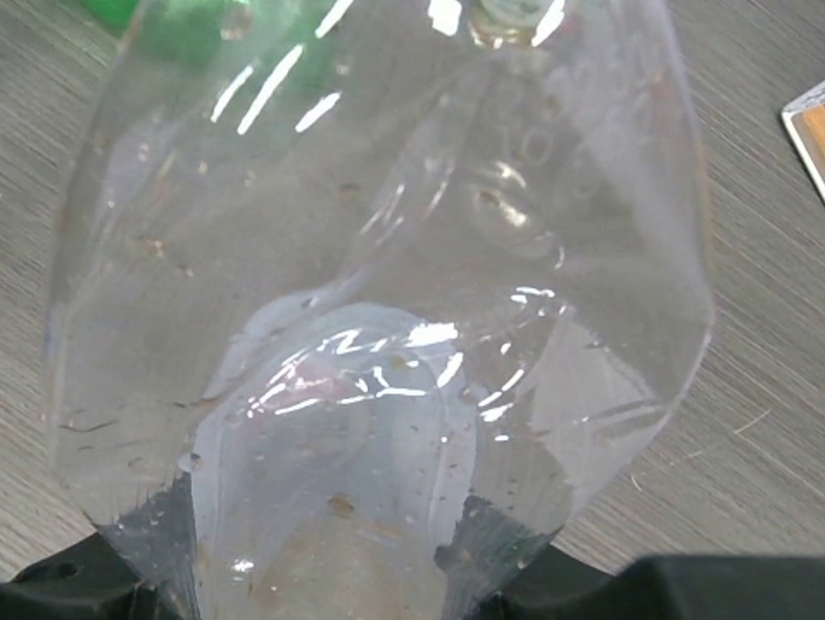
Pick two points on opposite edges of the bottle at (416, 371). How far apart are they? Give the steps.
Actual span ≈ 30.6 cm
Edges: (49, 371), (694, 371)
Span in the image = 694 - 49 = 645 px
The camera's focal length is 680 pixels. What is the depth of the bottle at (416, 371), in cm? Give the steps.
Depth = focal length * actual span / span in the image = 680 * 30.6 / 645 = 32.3 cm
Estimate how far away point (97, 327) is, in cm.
26.5
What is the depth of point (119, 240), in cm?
27.4
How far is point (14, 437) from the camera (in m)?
0.261
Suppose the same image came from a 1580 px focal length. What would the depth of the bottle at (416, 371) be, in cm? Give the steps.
Depth = focal length * actual span / span in the image = 1580 * 30.6 / 645 = 75.0 cm
